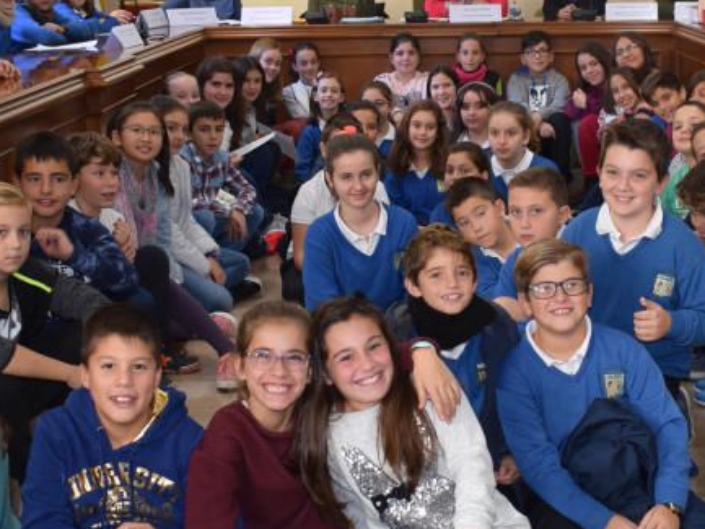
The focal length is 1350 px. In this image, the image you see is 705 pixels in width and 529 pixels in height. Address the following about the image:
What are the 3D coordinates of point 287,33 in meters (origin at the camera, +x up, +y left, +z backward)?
(1.18, 0.33, -6.92)

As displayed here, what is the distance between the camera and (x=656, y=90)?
5223mm

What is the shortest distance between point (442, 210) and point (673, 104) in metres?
1.44

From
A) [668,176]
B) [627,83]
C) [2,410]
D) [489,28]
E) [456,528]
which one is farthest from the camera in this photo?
[489,28]

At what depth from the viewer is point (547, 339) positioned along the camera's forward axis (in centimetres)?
251

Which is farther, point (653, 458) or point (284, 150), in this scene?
point (284, 150)

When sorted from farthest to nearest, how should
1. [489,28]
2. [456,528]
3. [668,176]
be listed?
[489,28]
[668,176]
[456,528]

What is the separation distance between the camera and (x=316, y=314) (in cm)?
232

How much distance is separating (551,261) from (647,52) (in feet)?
13.5

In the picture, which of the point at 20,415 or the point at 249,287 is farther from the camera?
the point at 249,287

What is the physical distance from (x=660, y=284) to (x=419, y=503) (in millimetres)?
925

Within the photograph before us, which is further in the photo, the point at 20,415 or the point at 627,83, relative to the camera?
the point at 627,83

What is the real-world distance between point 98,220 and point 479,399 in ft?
4.58

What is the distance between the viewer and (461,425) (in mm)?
2341

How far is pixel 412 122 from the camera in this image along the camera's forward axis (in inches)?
178

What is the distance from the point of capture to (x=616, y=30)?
6828mm

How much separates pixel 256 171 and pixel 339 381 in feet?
11.7

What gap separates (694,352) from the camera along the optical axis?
11.9 ft

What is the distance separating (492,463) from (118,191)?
5.74ft

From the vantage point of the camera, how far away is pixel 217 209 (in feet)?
16.4

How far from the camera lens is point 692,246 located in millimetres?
2974

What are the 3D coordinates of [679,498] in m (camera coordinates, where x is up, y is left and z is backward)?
(-0.42, -0.59, -2.38)

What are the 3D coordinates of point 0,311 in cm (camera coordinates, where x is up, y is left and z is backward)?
(-10, 76, -295)
